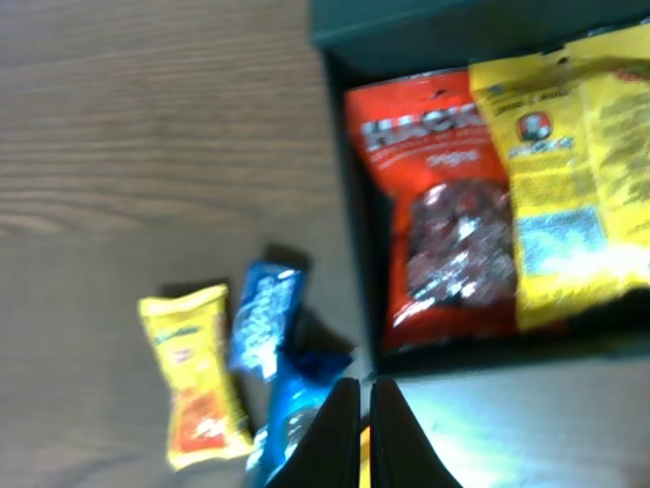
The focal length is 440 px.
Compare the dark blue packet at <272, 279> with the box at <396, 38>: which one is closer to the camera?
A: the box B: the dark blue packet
A
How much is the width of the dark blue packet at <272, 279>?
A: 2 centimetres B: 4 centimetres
B
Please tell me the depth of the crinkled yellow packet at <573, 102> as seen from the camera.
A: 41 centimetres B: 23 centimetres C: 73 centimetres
B
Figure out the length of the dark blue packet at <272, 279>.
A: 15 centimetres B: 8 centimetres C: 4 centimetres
B
